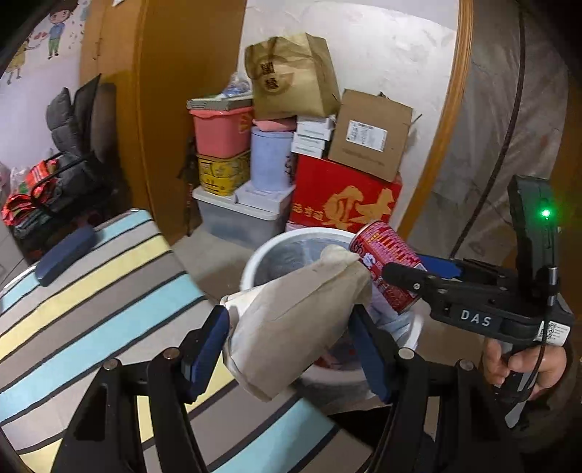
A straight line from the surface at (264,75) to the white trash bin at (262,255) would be 62 centimetres long.
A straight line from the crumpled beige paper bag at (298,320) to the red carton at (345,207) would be 77 centimetres long.
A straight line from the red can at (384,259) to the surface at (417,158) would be 77 centimetres long.
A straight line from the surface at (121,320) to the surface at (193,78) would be 87 centimetres long.
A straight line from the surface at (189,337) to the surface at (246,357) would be 3 centimetres long.
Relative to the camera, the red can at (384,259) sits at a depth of 18 centimetres.
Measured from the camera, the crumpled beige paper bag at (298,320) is 10 centimetres away.
